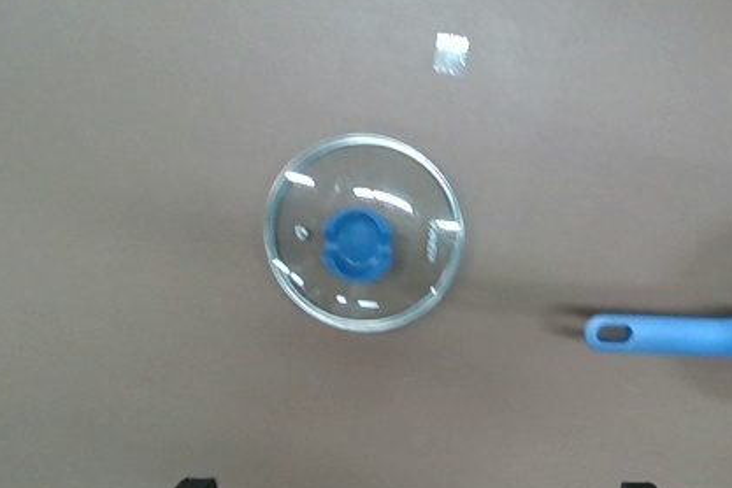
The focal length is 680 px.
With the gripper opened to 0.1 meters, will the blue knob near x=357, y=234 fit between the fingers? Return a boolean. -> True
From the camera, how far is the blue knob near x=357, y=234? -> About 0.543 meters.
